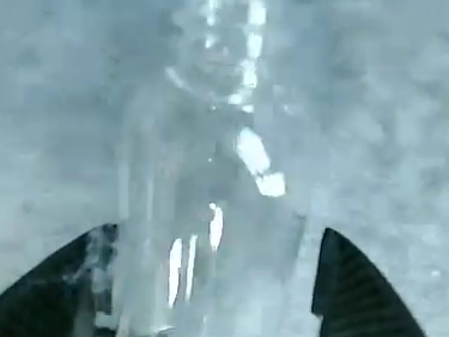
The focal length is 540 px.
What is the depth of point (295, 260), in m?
0.144
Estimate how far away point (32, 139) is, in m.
0.137
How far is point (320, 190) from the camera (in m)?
0.138
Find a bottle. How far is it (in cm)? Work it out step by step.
Position in the image: (212, 215)
Edges: (120, 192), (295, 200)
Size in the image = √((295 - 120)² + (200 - 192)²) = 175 px
Actual size ≈ 4.4 cm
Distance = focal length · actual size / size in the image = 540 · 4.4 / 175 = 13.6 cm
